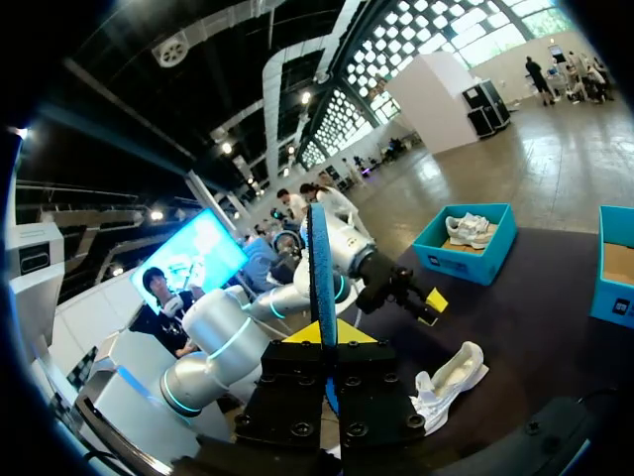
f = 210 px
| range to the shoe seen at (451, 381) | 0.38 metres |
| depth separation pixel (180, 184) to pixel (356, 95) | 0.92 metres |
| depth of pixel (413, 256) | 1.03 metres |
